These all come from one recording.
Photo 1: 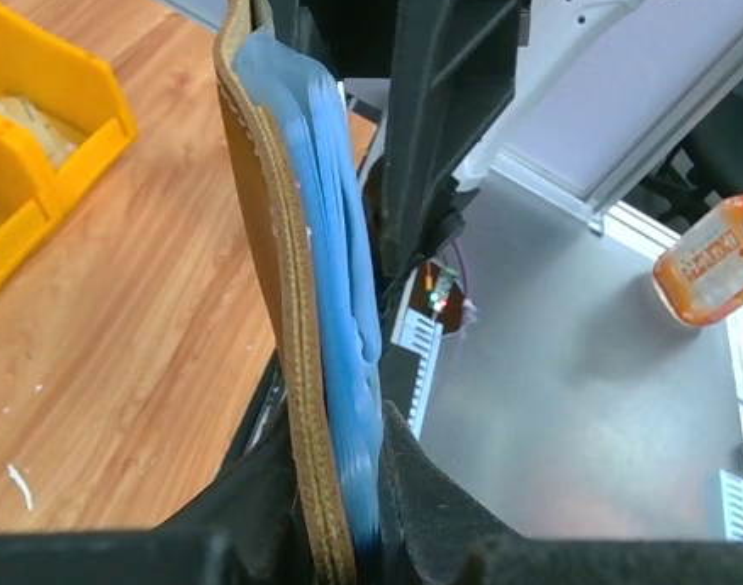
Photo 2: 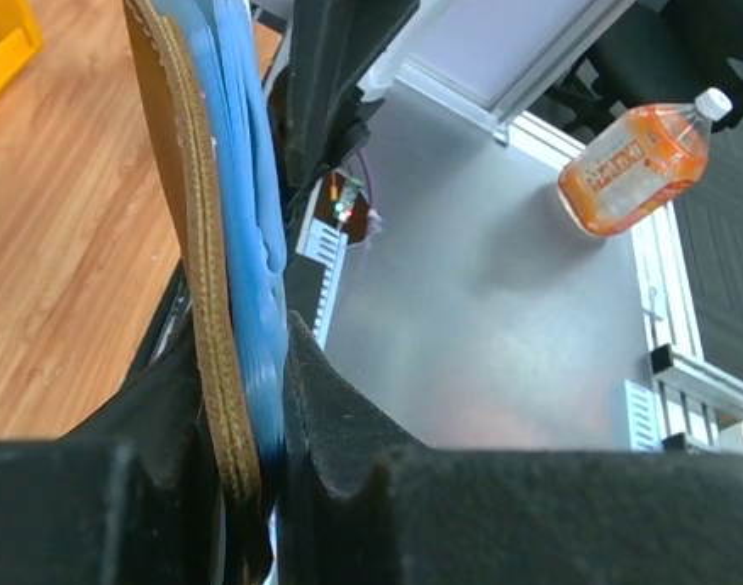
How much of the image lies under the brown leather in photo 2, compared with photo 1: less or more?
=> more
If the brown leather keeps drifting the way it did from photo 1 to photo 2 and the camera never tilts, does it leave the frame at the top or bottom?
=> top
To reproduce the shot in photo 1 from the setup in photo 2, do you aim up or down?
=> up
